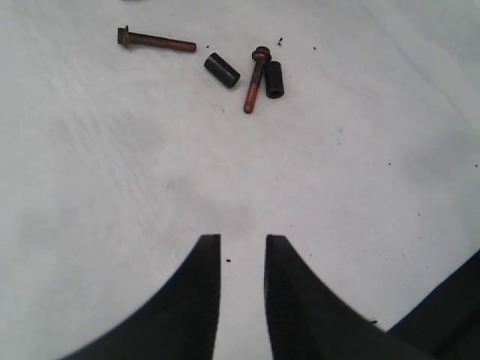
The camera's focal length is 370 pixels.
What width must the gripper clear to close on the loose sleeve? (Unit: m)
Answer: 0.018
Which has the larger depth value, the white cloth or the loose sleeve?
Answer: loose sleeve
Okay, and how long is the loose sleeve? (Unit: m)
Answer: 0.037
need distance the loose bolt at [156, 41] to the loose sleeve at [222, 70]
(Unit: m)
Answer: 0.071
